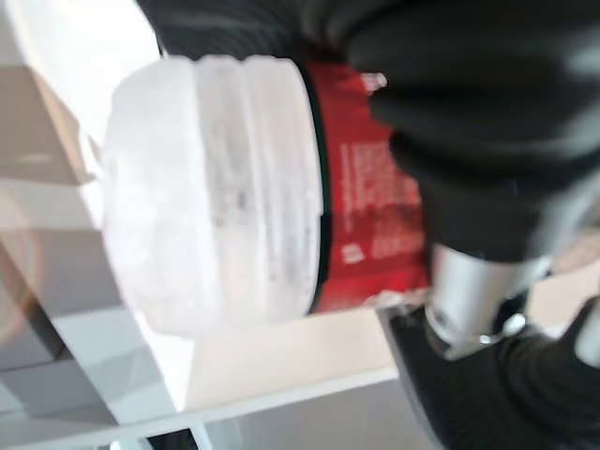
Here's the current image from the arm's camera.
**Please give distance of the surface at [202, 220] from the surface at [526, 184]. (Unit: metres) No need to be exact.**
~0.06 m

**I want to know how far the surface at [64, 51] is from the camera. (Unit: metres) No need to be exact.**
The camera is 0.12 m from the surface at [64, 51].

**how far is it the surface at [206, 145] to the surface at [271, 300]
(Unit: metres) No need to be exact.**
0.04 m or so.

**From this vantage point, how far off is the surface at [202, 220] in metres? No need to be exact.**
It's roughly 0.06 m from the lens.

